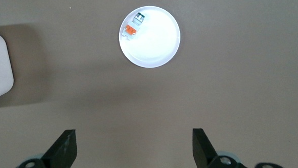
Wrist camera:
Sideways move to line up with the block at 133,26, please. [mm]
25 millimetres to the left
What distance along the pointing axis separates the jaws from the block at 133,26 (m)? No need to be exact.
Approximately 0.43 metres
